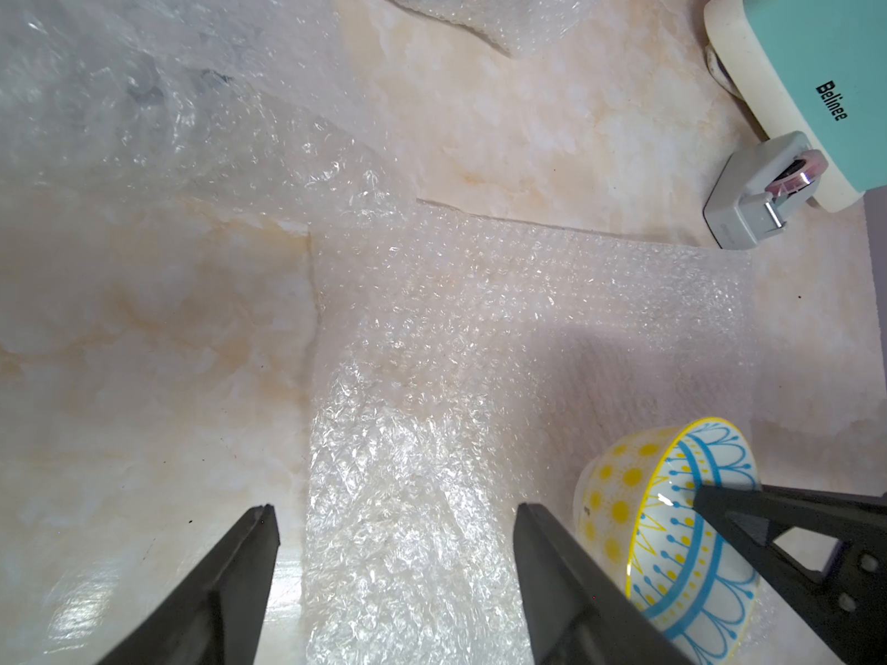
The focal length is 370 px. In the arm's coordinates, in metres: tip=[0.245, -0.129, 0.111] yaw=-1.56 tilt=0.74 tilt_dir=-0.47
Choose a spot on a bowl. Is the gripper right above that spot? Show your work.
Bowl: at (689, 583)
Where the gripper would land: (312, 466)
Error right in the image ~ 0.223 m
Error up in the image ~ -0.075 m
Image right, in the arm's axes = (cos(yaw), sin(yaw)) = (cos(-1.56), sin(-1.56)) = (0.011, -1.000)
Image up, in the arm's axes = (-sin(yaw), cos(yaw)) = (1.000, 0.011)
Move = error right * image right + error up * image up = 0.223 * (0.011, -1.000) + (-0.075) * (1.000, 0.011) = (-0.073, -0.224) m
Goal = tip + move = (0.245, -0.129) + (-0.073, -0.224) = (0.172, -0.353) m
Distance to move = sqrt((-0.073)**2 + (-0.224)**2) = 0.236 m
Lined up (within 0.02 m)? 0.236 >= 0.02, so no
